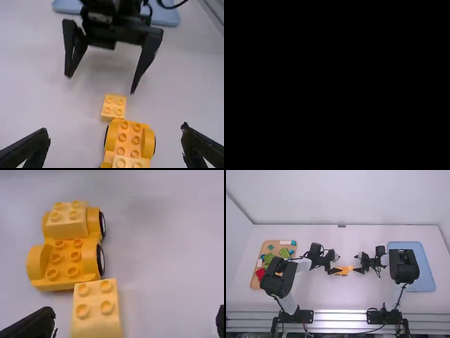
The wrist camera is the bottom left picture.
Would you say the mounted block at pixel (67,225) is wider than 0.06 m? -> no
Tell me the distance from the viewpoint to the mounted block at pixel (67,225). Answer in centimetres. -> 15 cm
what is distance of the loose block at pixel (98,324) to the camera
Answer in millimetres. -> 113 mm
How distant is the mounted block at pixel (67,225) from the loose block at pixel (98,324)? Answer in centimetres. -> 9 cm
